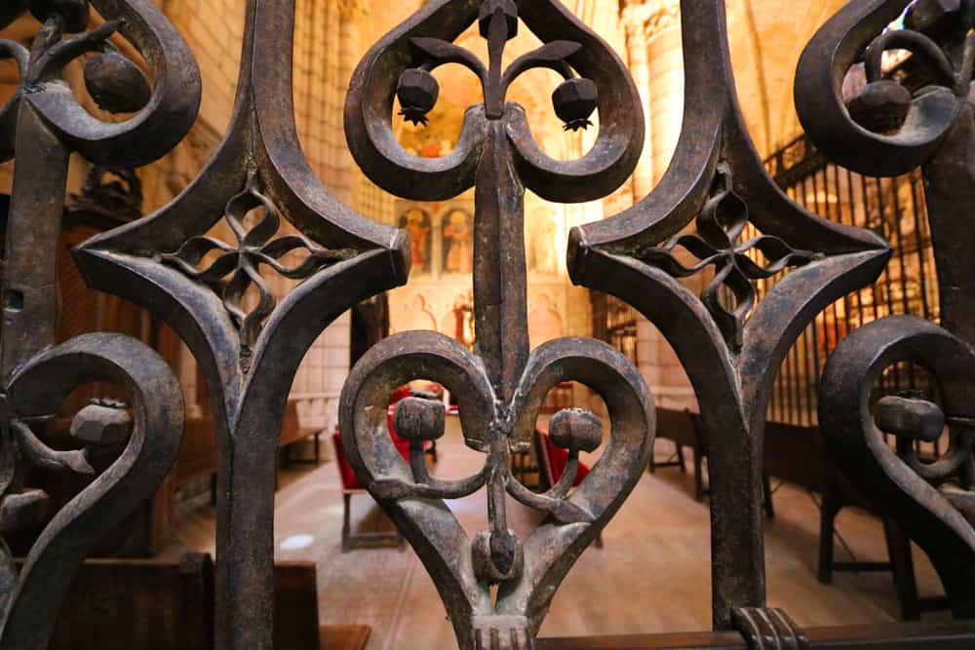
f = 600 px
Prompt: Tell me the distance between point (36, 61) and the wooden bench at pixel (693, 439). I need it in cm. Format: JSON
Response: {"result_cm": 279.7}

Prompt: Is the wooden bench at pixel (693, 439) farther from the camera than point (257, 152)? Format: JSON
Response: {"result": true}

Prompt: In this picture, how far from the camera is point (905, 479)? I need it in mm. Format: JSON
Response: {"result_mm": 732}

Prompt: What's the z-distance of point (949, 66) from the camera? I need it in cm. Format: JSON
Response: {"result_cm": 77.2}

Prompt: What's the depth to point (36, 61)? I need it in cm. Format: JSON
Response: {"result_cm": 75.5}

